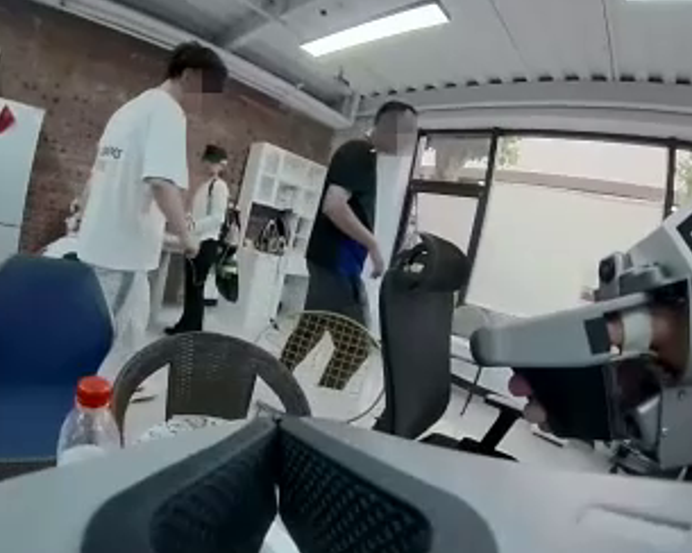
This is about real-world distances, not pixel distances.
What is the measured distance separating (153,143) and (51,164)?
2.306m

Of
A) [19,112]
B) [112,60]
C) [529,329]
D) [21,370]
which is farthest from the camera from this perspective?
[112,60]

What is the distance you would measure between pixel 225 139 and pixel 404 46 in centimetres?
209.6

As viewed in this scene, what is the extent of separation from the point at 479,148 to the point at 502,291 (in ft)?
5.270

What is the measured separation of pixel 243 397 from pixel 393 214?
135.84 inches

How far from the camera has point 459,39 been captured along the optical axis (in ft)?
8.507

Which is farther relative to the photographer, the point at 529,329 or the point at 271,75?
the point at 271,75

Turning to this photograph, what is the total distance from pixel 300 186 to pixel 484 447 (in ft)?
11.590

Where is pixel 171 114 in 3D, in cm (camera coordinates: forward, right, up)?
(100.0, -59.0, 56.7)

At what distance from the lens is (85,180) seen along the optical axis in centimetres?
243.8

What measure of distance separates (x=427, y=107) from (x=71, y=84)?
145.50 inches

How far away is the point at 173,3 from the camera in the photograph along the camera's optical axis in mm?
2371

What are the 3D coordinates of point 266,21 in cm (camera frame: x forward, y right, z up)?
(246.7, -61.1, 223.7)

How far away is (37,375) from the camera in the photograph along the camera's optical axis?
763 mm

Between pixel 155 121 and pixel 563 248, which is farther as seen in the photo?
pixel 563 248

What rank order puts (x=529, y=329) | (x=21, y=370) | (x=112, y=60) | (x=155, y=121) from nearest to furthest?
(x=529, y=329), (x=21, y=370), (x=155, y=121), (x=112, y=60)

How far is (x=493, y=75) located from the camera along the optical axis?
10.096 ft

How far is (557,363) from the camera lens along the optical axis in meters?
0.182

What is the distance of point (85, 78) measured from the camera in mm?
2164

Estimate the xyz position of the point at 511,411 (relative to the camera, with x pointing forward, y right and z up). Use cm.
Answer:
(113.5, 58.0, -46.4)

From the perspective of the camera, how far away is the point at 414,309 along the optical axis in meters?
1.030

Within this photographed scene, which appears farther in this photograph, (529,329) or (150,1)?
(150,1)

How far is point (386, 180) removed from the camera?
4202 mm
